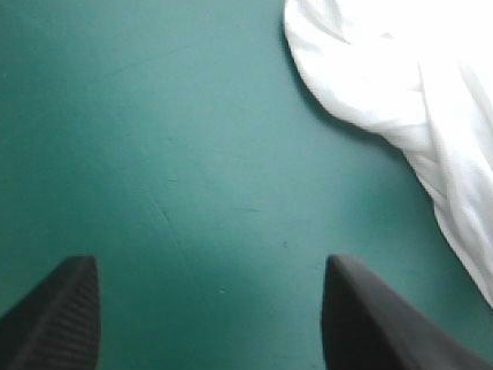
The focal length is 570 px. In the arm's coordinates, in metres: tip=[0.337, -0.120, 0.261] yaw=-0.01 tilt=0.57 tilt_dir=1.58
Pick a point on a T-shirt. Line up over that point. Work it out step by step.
T-shirt: at (420, 72)
Where the gripper would land: (218, 276)
Error right in the image ≈ 0.112 m
Error up in the image ≈ 0.106 m
Image right, in the arm's axes = (cos(yaw), sin(yaw)) = (cos(-0.01), sin(-0.01)) = (1.000, -0.010)
Image up, in the arm's axes = (-sin(yaw), cos(yaw)) = (0.010, 1.000)
Move = error right × image right + error up × image up = 0.112 × (1.000, -0.010) + 0.106 × (0.010, 1.000) = (0.113, 0.105) m
Target = tip + move = (0.337, -0.120) + (0.113, 0.105) = (0.450, -0.015) m
Length of the move = √(0.113² + 0.105²) = 0.154 m
Lined up to begin with (within 0.02 m)? 0.154 ≥ 0.02, so no
